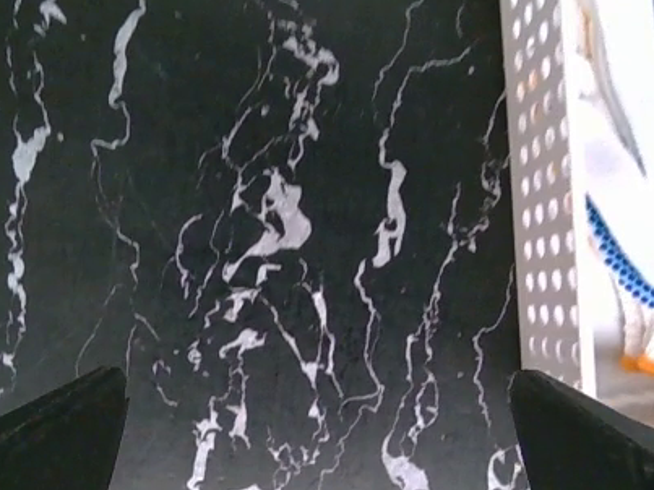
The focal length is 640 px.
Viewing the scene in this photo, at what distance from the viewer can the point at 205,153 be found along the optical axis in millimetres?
313

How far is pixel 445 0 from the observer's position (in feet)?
1.083

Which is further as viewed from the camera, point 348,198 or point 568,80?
point 348,198

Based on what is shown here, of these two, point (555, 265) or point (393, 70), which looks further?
point (393, 70)

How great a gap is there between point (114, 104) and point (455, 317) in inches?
7.71

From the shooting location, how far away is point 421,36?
327mm

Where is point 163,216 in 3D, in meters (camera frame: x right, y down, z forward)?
(-0.079, -0.013, 0.309)

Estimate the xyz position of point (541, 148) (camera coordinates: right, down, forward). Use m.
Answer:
(0.091, -0.041, 0.276)

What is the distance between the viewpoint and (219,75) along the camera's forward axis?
1.041 feet

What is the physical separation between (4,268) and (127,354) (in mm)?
71

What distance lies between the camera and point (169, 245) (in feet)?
1.009

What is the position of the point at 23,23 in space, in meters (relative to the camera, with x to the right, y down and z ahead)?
(-0.146, -0.106, 0.312)

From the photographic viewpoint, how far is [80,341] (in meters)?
0.300

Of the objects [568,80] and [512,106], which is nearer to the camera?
[568,80]

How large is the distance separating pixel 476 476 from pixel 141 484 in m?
0.165

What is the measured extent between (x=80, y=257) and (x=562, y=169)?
0.719 feet

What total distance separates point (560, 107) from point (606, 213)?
61 mm

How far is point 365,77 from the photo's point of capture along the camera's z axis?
0.323m

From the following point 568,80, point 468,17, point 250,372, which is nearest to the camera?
point 568,80

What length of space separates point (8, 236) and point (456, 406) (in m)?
0.233

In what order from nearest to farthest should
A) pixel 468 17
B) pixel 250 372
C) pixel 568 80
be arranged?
pixel 568 80, pixel 250 372, pixel 468 17

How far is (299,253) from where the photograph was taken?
0.312 m

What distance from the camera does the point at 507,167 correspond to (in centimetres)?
32.5
